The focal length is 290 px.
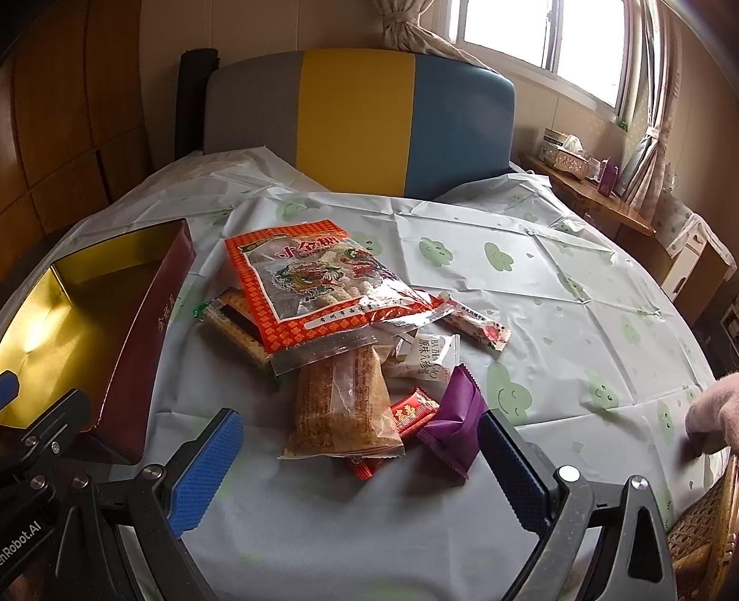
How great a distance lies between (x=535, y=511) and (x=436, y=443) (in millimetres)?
103

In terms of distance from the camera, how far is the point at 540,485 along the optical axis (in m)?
0.058

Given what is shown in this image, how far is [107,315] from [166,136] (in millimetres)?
1337

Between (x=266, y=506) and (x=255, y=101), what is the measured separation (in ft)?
3.570

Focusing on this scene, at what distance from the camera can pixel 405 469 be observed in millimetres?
165

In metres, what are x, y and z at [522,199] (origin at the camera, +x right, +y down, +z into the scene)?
(0.452, -0.307, 0.749)

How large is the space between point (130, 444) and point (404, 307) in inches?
8.82

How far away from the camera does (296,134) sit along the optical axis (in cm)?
84.8

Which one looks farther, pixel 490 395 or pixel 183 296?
pixel 183 296

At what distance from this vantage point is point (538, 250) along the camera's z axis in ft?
1.362

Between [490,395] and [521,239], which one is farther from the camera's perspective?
[521,239]

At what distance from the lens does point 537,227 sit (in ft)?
1.594

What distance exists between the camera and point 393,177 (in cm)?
92.4

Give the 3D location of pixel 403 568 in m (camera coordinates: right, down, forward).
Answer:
(0.022, 0.152, 0.114)

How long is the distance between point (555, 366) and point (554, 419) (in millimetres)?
64

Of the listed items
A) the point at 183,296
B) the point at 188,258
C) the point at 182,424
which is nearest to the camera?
the point at 182,424

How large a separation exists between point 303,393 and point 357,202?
350 mm

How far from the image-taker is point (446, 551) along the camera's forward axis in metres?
0.122

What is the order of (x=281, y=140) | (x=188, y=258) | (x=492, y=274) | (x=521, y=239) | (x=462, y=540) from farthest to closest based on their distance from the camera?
(x=281, y=140) → (x=521, y=239) → (x=492, y=274) → (x=188, y=258) → (x=462, y=540)

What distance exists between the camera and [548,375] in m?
0.234

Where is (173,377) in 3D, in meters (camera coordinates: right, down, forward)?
(-0.159, 0.059, 0.192)

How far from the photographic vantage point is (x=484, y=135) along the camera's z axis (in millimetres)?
835

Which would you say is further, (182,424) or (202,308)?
(202,308)
